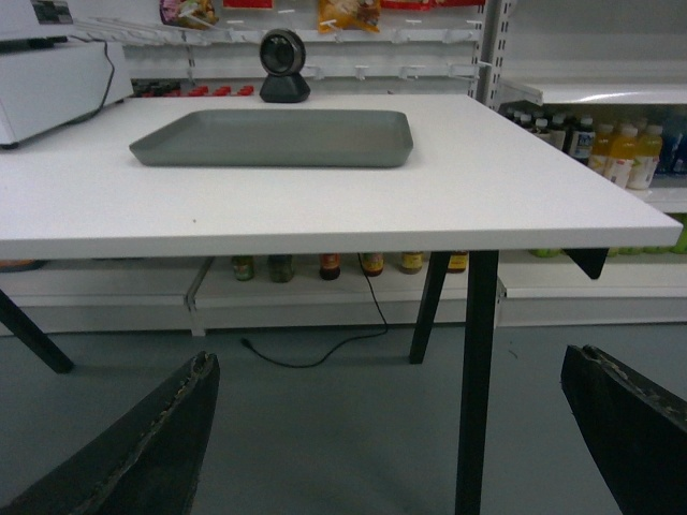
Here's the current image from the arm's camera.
<question>Find out if the spot at [15, 165] is farther than 26 cm from the camera
(Y/N)</question>
<answer>Y</answer>
<question>Could you estimate how far the spot at [135, 101] is from the camera (centimeters)? Number only.</question>
<answer>94.2</answer>
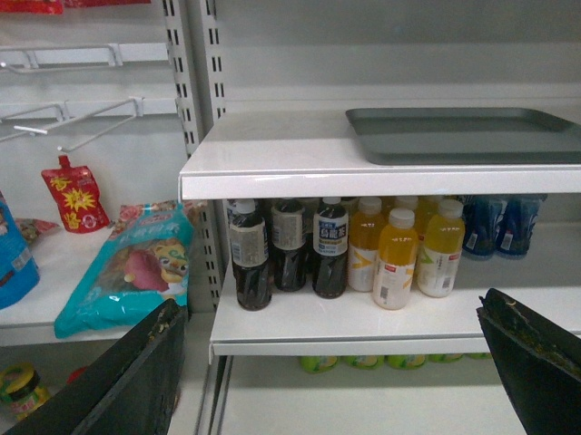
<question>Find out if the spot at [218, 402] is farther than 30 cm from the camera
(Y/N)</question>
<answer>Y</answer>
<question>Could you estimate how far the spot at [71, 61] is from the camera (centimeters)? Number only.</question>
<answer>70.2</answer>
